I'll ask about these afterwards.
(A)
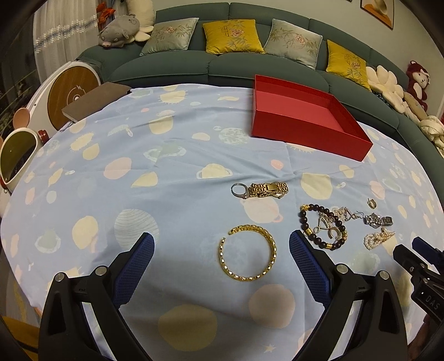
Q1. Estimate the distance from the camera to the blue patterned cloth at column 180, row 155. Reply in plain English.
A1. Seen from the camera, the blue patterned cloth at column 180, row 155 lies at a depth of 23.6 cm.

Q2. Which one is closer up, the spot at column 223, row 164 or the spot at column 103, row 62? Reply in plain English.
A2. Looking at the spot at column 223, row 164 and the spot at column 103, row 62, the camera sits closer to the spot at column 223, row 164.

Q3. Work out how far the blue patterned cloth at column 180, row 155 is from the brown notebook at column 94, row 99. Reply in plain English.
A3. Measured point to point, the blue patterned cloth at column 180, row 155 and the brown notebook at column 94, row 99 are 40.4 cm apart.

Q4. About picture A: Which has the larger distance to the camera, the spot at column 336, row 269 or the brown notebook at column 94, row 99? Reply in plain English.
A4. Of the pair the spot at column 336, row 269 and the brown notebook at column 94, row 99, the one farther out is the brown notebook at column 94, row 99.

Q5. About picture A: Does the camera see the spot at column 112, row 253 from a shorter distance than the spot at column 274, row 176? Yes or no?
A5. Yes

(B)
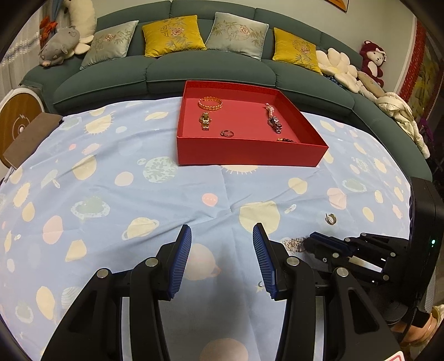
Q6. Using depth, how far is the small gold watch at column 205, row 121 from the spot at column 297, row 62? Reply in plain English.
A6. Measured in 3D, the distance from the small gold watch at column 205, row 121 to the spot at column 297, row 62 is 117.3 cm.

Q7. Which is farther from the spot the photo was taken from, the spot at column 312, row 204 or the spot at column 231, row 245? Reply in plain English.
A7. In terms of distance to the camera, between the spot at column 312, row 204 and the spot at column 231, row 245 the larger belongs to the spot at column 312, row 204.

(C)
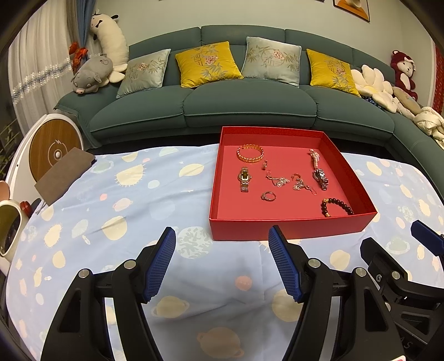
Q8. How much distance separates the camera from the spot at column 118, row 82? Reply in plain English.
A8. The distance between the lens and the spot at column 118, row 82 is 102.0 cm.

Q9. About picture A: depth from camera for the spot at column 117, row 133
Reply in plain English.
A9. Measured from the camera, the spot at column 117, row 133 is 25.5 cm away.

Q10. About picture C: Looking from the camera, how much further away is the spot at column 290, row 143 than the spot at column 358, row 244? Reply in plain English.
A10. Seen from the camera, the spot at column 290, row 143 lies further off than the spot at column 358, row 244 by about 17.6 cm.

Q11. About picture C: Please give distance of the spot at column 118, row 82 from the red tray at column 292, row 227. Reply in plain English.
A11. The real-world distance between the spot at column 118, row 82 and the red tray at column 292, row 227 is approximately 154.3 cm.

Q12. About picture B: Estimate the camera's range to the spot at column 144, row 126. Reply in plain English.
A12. The camera sees the spot at column 144, row 126 at a depth of 29.0 cm.

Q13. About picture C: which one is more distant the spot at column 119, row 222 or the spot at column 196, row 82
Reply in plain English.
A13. Measured from the camera, the farther of the spot at column 119, row 222 and the spot at column 196, row 82 is the spot at column 196, row 82.

